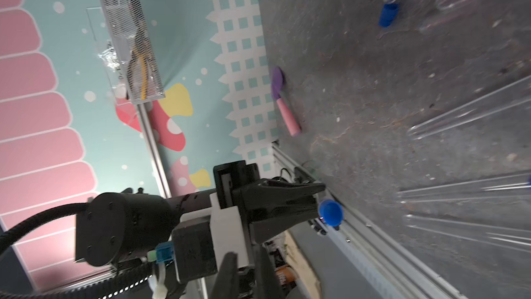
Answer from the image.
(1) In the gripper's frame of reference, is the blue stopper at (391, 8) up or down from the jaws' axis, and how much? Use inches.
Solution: Move 4.0 inches up.
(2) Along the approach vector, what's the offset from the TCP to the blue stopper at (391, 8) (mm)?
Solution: 211 millimeters in the pointing direction.
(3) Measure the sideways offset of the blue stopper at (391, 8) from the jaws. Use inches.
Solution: Close to 6.1 inches to the right.
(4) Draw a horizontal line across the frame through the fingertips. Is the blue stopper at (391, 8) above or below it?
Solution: The blue stopper at (391, 8) appears above the fingertips in the frame.
